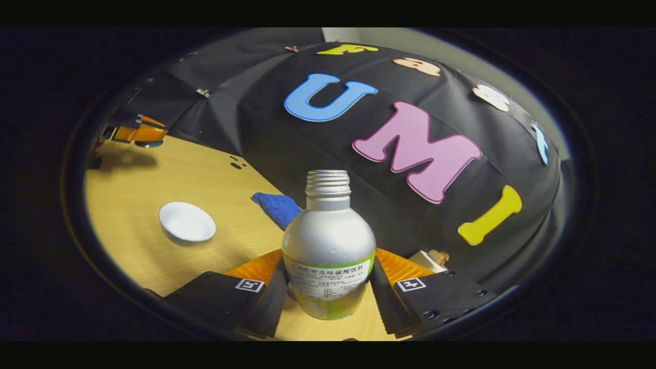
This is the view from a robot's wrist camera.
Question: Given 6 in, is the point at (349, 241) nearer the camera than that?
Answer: yes

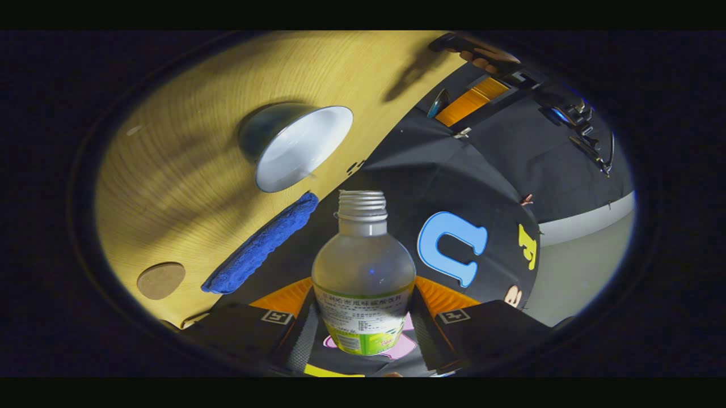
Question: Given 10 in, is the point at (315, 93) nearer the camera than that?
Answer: yes

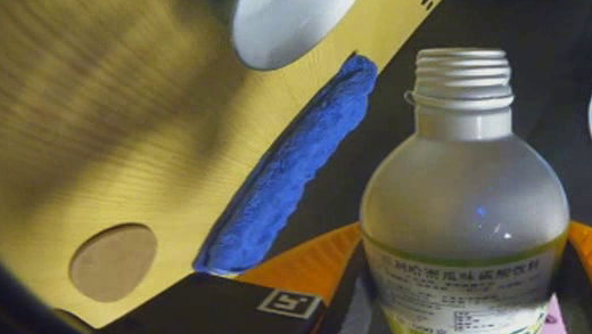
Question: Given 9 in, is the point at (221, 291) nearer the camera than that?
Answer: yes

